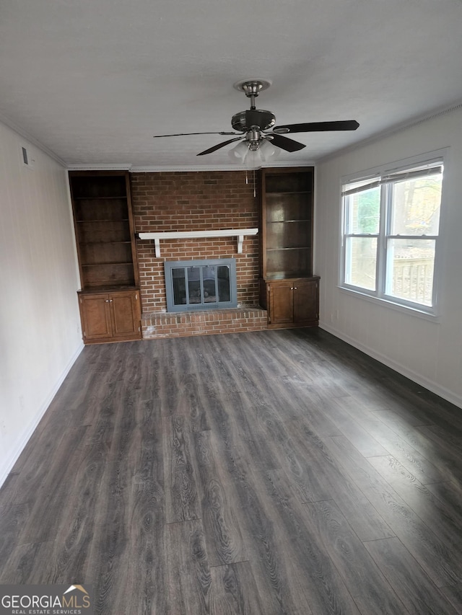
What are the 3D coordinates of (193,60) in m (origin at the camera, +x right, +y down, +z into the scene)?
(-0.21, -1.42, 2.20)

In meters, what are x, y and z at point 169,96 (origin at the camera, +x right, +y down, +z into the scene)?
(-0.44, -1.52, 2.76)

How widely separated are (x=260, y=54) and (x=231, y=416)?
2683mm

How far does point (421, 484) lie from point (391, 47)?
2593 millimetres

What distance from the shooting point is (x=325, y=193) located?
5793 mm

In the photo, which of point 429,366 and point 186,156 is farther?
point 186,156

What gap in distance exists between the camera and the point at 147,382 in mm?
4180

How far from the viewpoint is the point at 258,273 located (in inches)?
254

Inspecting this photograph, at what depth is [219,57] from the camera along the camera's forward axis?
2172 mm

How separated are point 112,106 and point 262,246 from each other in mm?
3598

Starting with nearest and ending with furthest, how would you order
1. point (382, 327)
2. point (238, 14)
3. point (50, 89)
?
point (238, 14)
point (50, 89)
point (382, 327)

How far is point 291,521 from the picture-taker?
2.15 meters

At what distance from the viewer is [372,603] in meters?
1.67

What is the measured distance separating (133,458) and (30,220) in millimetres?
2396

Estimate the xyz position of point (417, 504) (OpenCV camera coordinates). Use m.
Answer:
(1.08, 1.14, 2.23)

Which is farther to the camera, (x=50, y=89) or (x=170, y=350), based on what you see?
(x=170, y=350)

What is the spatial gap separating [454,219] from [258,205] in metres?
3.41

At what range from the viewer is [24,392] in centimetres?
316

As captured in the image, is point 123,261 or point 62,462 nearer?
point 62,462

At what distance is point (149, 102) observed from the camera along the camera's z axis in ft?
9.44

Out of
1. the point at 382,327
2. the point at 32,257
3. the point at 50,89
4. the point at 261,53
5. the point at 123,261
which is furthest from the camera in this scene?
the point at 123,261

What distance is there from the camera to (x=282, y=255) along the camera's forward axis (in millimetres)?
6480

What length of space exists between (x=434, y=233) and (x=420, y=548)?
270cm
